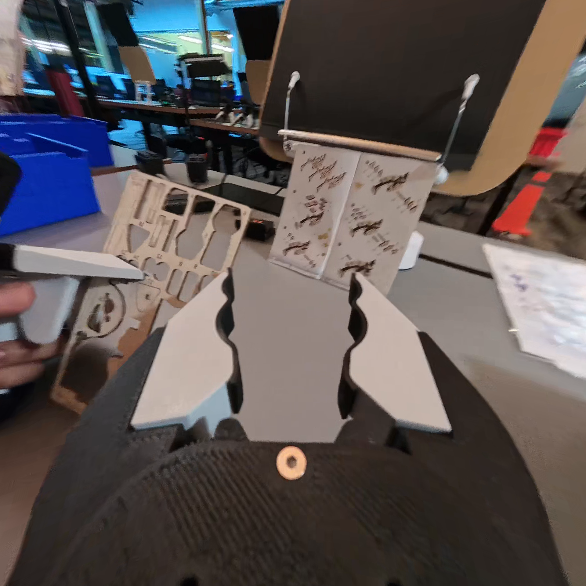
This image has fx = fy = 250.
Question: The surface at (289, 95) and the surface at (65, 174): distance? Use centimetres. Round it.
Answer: around 37 centimetres

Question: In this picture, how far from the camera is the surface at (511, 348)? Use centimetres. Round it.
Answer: around 26 centimetres

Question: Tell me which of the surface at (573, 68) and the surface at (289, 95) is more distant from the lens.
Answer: the surface at (573, 68)

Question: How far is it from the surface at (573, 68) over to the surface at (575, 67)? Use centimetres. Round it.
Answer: around 3 centimetres

